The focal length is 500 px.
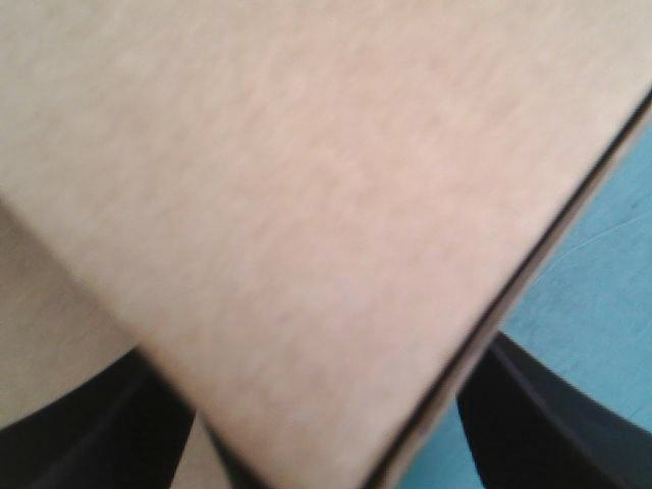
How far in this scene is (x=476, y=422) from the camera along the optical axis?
0.357ft

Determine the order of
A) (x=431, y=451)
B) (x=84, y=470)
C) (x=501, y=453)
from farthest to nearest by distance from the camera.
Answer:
(x=431, y=451) → (x=501, y=453) → (x=84, y=470)

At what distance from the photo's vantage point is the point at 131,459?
0.273 ft

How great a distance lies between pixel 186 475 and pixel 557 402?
188mm

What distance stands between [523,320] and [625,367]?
0.048 m

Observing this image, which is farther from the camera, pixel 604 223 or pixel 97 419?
pixel 604 223

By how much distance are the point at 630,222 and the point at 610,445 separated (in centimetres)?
21.8

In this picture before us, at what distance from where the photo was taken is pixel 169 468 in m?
0.104

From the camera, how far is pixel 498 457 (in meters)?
0.098

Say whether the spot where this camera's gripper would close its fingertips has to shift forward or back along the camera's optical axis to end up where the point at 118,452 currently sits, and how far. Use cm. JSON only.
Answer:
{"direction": "back", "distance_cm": 4.5}

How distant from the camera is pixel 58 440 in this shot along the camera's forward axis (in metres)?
0.069

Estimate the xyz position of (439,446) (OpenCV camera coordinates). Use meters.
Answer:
(0.051, 0.101, 0.227)

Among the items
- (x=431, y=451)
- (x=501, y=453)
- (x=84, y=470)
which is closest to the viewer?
(x=84, y=470)

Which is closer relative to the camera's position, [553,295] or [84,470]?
[84,470]

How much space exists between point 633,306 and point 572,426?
0.652ft

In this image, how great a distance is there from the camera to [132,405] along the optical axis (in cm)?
8.3

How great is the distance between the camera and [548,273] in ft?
0.818

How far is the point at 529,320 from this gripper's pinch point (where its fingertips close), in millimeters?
155

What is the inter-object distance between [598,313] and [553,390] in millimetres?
179

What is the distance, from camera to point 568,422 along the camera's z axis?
0.254 ft

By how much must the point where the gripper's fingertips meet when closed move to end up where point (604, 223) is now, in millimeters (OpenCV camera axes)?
(139, -31, 133)

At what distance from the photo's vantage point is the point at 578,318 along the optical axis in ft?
0.793

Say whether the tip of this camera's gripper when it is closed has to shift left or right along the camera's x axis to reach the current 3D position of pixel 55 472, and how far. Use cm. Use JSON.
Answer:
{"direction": "left", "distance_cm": 3.4}

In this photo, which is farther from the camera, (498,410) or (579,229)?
(579,229)

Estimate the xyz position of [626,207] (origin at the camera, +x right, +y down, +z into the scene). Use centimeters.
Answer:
(15.2, -0.7, 25.7)

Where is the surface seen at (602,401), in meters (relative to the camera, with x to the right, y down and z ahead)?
(0.126, 0.082, 0.229)
